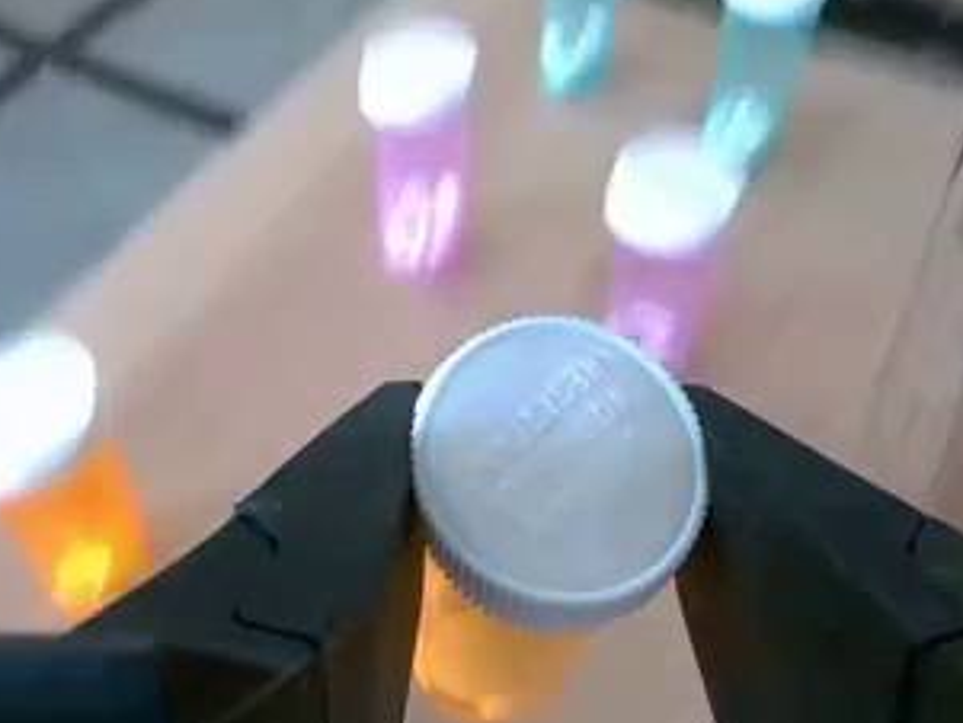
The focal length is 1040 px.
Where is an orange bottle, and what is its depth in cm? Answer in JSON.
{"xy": [510, 551], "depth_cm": 8.5}
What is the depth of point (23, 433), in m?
0.173
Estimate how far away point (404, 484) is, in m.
0.083
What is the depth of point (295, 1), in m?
2.139
